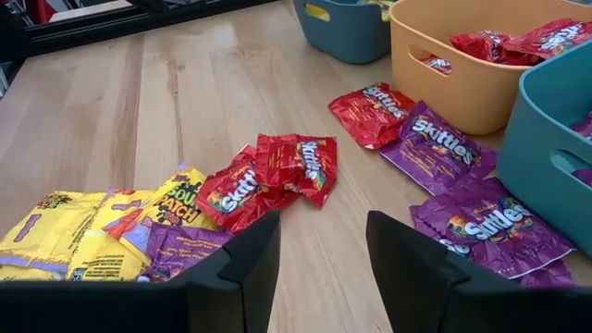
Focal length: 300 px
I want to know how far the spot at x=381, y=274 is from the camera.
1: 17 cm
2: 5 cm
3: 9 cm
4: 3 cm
3
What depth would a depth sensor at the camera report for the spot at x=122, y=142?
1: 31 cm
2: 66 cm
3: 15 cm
1
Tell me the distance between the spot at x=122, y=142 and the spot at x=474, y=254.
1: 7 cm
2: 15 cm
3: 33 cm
3
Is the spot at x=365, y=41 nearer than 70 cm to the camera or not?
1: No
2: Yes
2
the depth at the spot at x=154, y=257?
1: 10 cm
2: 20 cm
2
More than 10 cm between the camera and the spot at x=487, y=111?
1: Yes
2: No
1
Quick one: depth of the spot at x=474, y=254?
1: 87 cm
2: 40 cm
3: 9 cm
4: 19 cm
4
